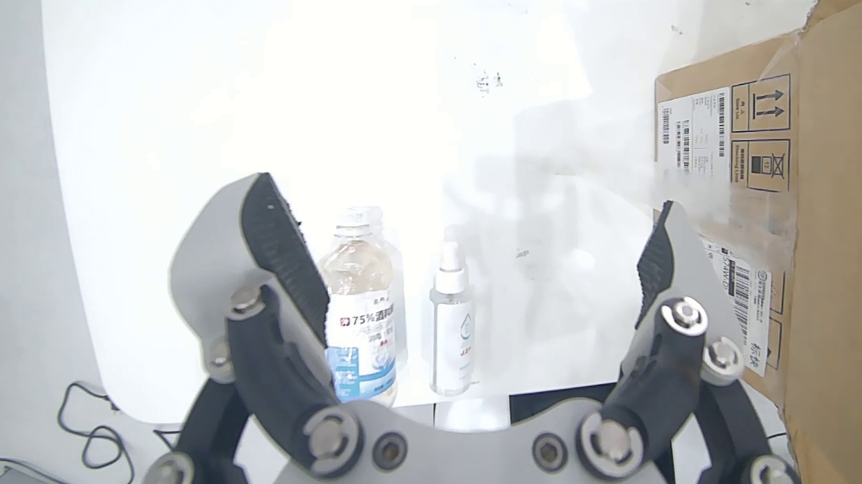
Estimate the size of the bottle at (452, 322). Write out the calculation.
Physical size ≈ 14.2 cm
Endpoints: (451, 240), (453, 395)
Apparent size = √((453 − 451)² + (395 − 240)²) = 155 px
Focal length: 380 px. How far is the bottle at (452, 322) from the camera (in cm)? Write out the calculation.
Distance from the camera = focal length × physical size / apparent size = 380 × 14.2 / 155 = 34.8 cm
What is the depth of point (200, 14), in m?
0.32
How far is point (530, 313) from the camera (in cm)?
37.6
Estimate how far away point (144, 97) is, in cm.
32.4
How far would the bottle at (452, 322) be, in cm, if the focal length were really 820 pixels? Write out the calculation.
Distance from the camera = focal length × physical size / apparent size = 820 × 14.2 / 155 = 75.1 cm
